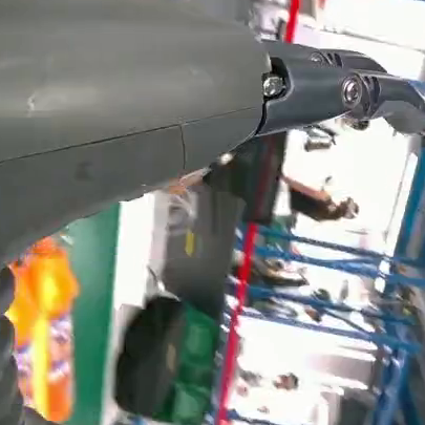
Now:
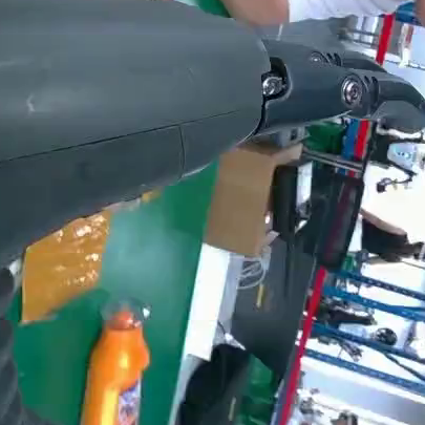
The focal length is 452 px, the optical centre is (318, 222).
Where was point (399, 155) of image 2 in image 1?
hidden
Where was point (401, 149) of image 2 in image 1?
hidden
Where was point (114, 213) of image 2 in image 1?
hidden
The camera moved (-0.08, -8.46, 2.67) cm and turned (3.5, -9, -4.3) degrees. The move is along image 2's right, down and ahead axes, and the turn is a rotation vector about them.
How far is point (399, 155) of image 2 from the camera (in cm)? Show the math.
In image 1: hidden, so can't triangulate
Depth by eye ~ 414.3 cm
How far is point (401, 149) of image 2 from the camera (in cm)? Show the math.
In image 1: hidden, so can't triangulate
Depth by eye ~ 414.3 cm
